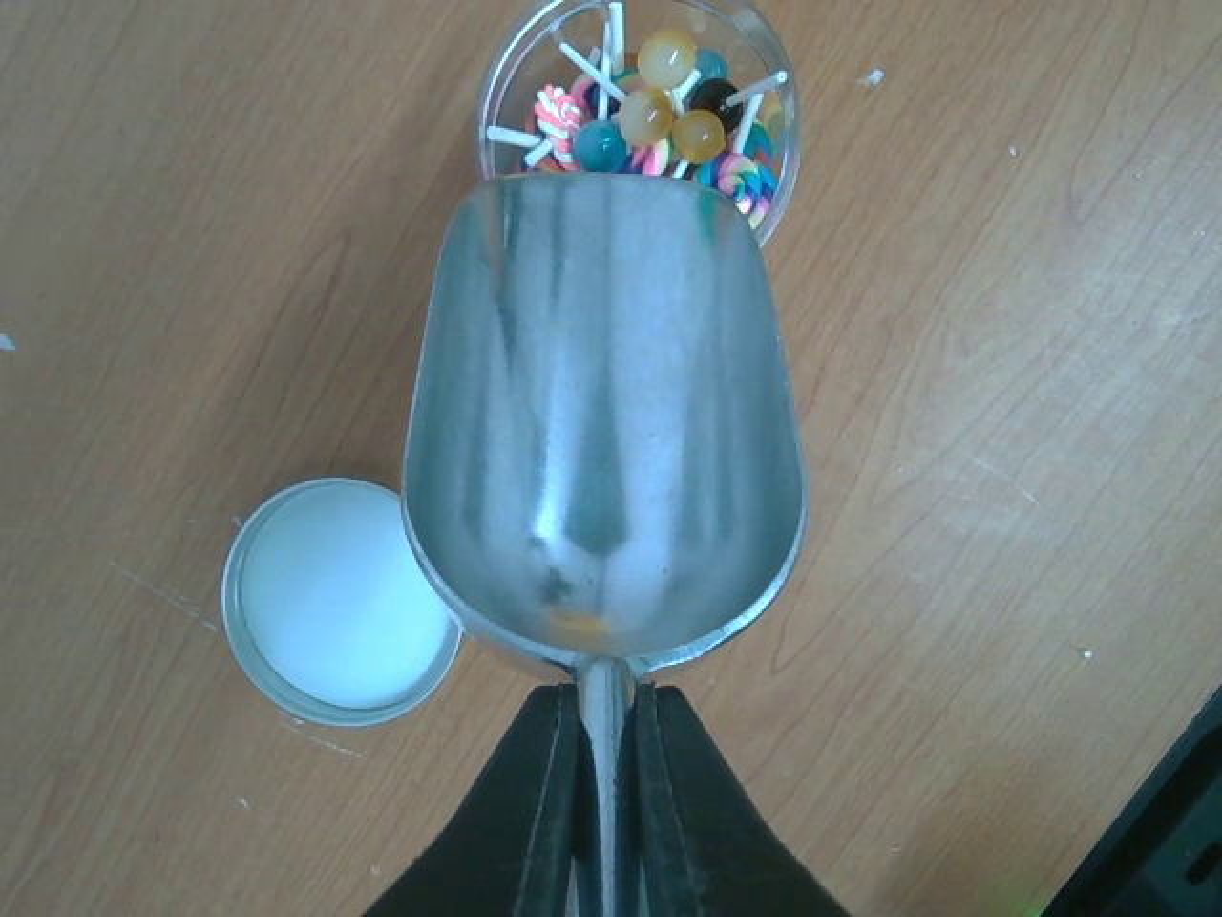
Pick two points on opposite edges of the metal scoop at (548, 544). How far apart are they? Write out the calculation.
Physical span ≈ 5.3 cm
Opposite edges: (413, 544), (800, 544)
Apparent span = 800 - 413 = 387 px
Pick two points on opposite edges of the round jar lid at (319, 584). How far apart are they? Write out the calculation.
Physical span ≈ 8.8 cm
Opposite edges: (276, 495), (387, 722)
Apparent span = √((387 - 276)² + (722 - 495)²) = 253 px
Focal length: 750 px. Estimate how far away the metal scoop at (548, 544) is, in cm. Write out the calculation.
Depth = focal length × physical span / apparent span = 750 × 5.3 / 387 = 10.3 cm
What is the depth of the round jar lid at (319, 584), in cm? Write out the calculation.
Depth = focal length × physical span / apparent span = 750 × 8.8 / 253 = 26.1 cm
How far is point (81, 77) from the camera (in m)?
0.256
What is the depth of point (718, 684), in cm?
25.5
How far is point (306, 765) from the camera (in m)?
0.269
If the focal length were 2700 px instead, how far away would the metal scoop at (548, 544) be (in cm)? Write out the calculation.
Depth = focal length × physical span / apparent span = 2700 × 5.3 / 387 = 37.0 cm
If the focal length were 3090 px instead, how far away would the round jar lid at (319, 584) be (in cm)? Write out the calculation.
Depth = focal length × physical span / apparent span = 3090 × 8.8 / 253 = 107.5 cm
